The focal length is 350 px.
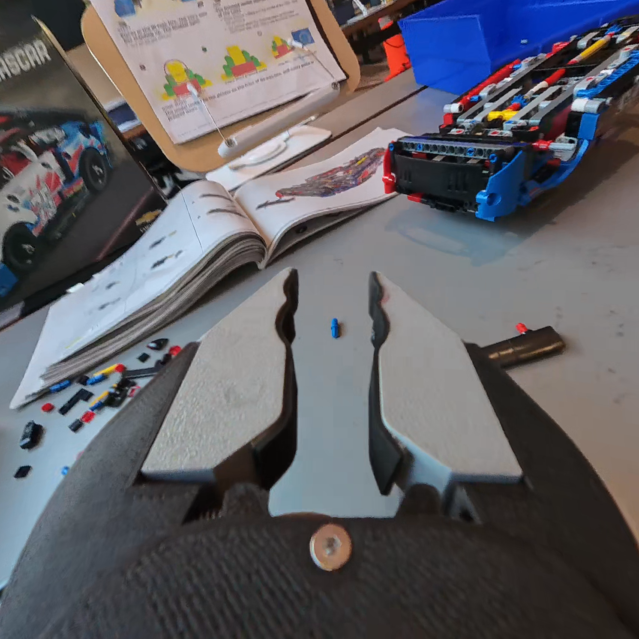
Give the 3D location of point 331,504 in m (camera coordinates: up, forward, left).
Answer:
(-0.089, 0.172, -0.007)

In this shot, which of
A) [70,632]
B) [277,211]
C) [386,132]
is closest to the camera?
[70,632]

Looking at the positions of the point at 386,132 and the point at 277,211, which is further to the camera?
the point at 386,132

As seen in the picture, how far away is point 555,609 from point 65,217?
626 millimetres

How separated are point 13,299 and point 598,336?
69.4 centimetres

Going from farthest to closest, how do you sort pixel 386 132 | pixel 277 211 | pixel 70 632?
pixel 386 132
pixel 277 211
pixel 70 632

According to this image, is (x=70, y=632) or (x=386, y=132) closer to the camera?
(x=70, y=632)

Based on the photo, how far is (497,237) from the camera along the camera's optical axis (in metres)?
0.26

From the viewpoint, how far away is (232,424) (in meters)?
0.07

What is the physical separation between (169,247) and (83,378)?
0.507 feet

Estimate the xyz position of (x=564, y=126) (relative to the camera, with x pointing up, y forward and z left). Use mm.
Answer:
(146, 246, -186)

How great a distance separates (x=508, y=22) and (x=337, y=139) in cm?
40.2

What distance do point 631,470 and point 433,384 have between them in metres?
0.12

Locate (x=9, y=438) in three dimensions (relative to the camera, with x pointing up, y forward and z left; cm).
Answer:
(-9.8, 30.7, 25.8)

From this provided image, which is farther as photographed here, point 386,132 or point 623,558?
point 386,132

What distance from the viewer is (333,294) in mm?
285

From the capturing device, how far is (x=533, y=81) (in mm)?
297

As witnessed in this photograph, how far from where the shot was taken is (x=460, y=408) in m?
0.07

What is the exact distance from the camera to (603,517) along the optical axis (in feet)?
0.18

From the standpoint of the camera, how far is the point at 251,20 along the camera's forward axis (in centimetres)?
48.4

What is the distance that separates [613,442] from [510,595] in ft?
0.47

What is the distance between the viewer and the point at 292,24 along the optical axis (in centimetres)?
50.2

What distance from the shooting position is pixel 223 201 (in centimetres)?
39.4
